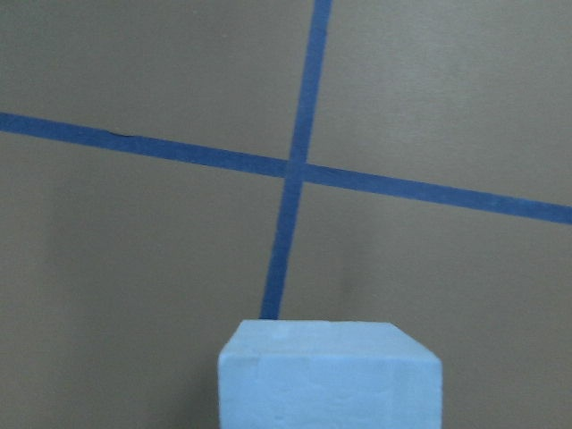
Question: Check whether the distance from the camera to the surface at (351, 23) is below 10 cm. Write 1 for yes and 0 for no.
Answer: 0

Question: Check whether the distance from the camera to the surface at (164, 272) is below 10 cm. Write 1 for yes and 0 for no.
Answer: 0

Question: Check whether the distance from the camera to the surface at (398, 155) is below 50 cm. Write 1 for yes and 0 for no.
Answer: 1

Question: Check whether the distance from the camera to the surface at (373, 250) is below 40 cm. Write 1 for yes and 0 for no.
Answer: 1

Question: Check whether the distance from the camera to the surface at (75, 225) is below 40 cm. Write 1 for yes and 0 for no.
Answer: 1

